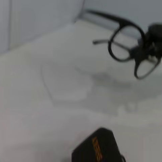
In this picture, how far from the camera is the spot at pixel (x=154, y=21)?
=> It's about 0.659 m away.
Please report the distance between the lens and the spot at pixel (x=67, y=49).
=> The camera is 0.553 m from the spot at pixel (x=67, y=49).
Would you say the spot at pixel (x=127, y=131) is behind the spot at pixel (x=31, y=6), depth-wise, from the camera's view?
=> No.
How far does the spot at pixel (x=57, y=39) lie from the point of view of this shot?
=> 0.589 m from the camera.
